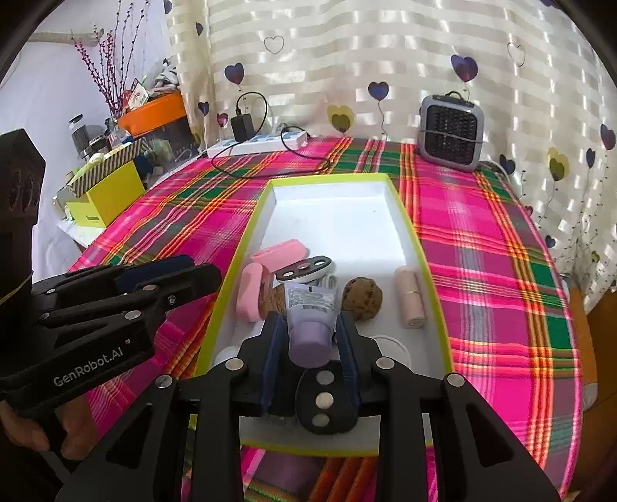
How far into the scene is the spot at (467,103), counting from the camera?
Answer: 26.4 cm
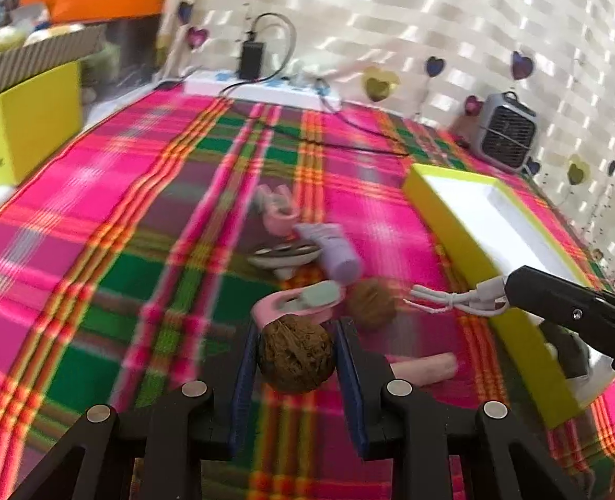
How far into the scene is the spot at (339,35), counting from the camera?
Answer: 47.9 cm
